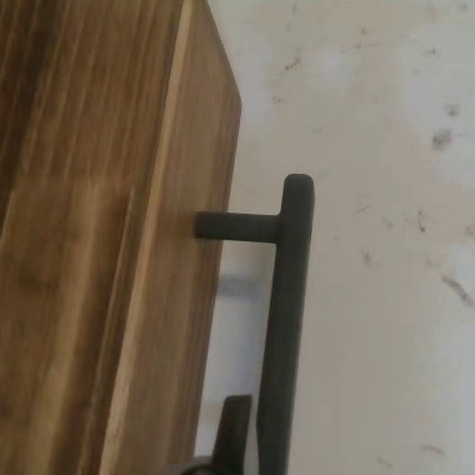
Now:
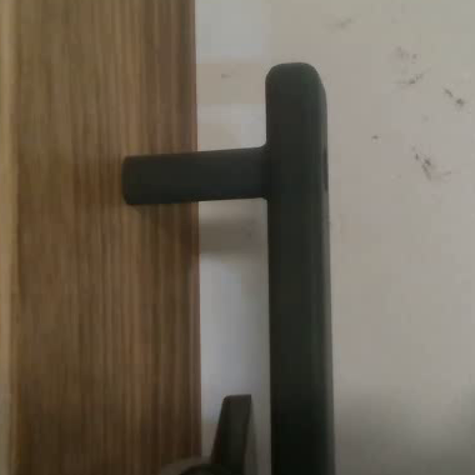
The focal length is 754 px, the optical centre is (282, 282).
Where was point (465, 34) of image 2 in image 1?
[396, 188]
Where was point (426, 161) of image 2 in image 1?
[367, 255]
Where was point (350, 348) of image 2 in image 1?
[307, 362]
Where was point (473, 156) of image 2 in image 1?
[394, 256]
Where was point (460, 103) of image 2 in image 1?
[390, 225]
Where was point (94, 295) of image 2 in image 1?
[177, 274]
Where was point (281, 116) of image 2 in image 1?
[291, 200]
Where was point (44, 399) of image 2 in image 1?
[154, 309]
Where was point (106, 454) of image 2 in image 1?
[167, 365]
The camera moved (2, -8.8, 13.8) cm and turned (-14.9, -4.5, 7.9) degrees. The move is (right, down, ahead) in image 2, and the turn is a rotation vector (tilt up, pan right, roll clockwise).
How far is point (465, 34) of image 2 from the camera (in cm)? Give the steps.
Match in image 1: (396, 188)
Lens distortion: small
With the camera's turn undone = (396, 188) rotated by (14.9, 4.5, -7.9) degrees = (439, -46)
Disparity in y = -46 - 34 = -80 px
Pixels from centre = -46 - 282 = -328 px
Depth = (focal length · move down - pixels from centre · move ahead) / disparity = (754 · (-8.8) - (-328) · 13.8) / (-80) = (-6635.2 - (-4526.4)) / (-80) = -2108.8 / (-80) = 26.4 cm
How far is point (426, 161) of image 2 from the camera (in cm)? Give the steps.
Match in image 1: (367, 255)
Lens distortion: small
With the camera's turn undone = (367, 255) rotated by (14.9, 4.5, -7.9) degrees = (414, 34)
Disparity in y = 34 - 161 = -127 px
Pixels from centre = 34 - 282 = -248 px
Depth = (focal length · move down - pixels from centre · move ahead) / disparity = (754 · (-8.8) - (-248) · 13.8) / (-127) = (-6635.2 - (-3422.4)) / (-127) = -3212.8 / (-127) = 25.3 cm
